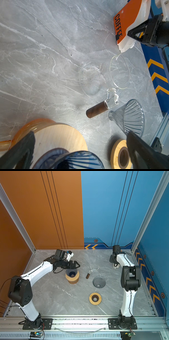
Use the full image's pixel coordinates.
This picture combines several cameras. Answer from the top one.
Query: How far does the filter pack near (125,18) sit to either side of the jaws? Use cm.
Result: Right 18.1cm
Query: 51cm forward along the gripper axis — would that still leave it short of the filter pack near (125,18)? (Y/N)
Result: N
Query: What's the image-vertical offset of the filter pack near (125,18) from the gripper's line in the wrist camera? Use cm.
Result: Up 13.1cm
